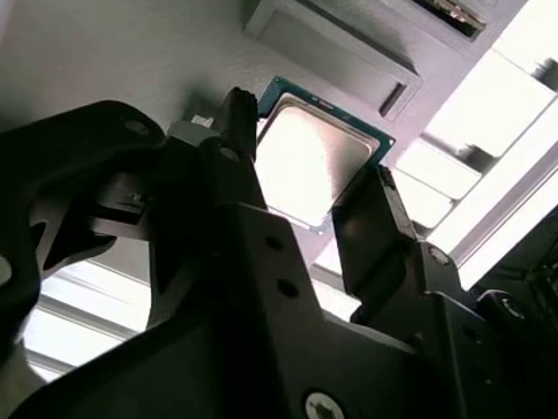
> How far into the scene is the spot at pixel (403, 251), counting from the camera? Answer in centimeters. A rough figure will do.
approximately 13 centimeters
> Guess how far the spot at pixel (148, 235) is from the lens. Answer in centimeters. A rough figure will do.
approximately 12 centimeters
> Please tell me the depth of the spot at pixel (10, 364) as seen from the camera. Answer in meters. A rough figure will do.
approximately 0.07 meters
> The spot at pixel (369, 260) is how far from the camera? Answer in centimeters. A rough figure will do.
approximately 14 centimeters
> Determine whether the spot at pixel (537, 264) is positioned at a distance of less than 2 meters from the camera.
yes
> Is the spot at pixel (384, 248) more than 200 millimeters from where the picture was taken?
no
